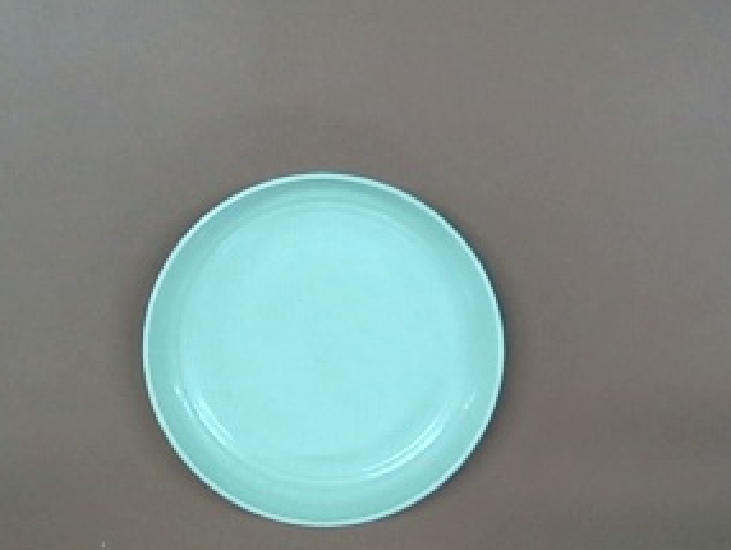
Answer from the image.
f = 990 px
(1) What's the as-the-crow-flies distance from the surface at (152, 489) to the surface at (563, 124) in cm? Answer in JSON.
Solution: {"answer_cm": 31.8}
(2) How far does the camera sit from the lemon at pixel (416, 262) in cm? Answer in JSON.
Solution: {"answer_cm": null}
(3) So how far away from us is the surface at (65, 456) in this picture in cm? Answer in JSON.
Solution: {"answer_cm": 58.3}
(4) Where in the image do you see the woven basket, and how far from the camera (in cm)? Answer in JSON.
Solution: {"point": null, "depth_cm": null}
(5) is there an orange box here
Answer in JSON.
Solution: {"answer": false}
